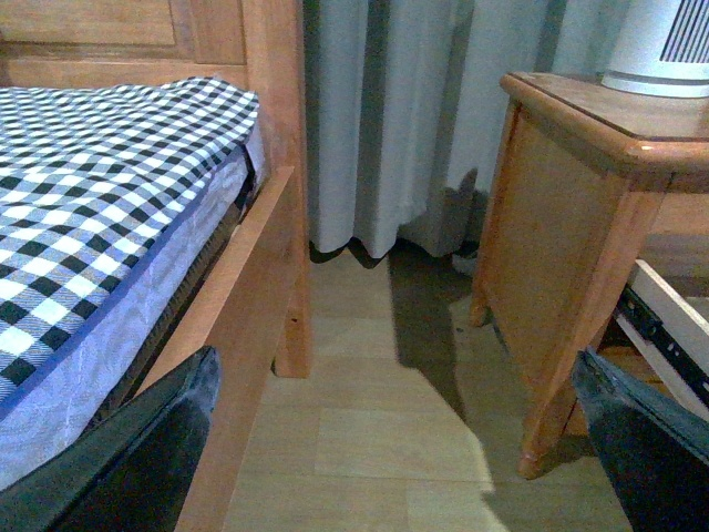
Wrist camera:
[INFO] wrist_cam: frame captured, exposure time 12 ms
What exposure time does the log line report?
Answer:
The log line reports an exposure time of 12 ms.
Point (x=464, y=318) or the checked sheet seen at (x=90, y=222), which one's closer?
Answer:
checked sheet seen at (x=90, y=222)
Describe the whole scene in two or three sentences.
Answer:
A bed with a wooden frame and a checked cover stands on the left, and a wooden cabinet with an open drawer stands on the right. Between them is a stretch of bare floor leading back to a long curtain. Two dark gripper fingers reach in from the lower corners.
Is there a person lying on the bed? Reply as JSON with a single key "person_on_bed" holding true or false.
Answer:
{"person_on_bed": false}
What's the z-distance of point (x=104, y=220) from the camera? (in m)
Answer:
0.242
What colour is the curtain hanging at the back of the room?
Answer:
The curtain is a pale grey-blue.
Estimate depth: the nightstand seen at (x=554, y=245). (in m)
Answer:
0.538
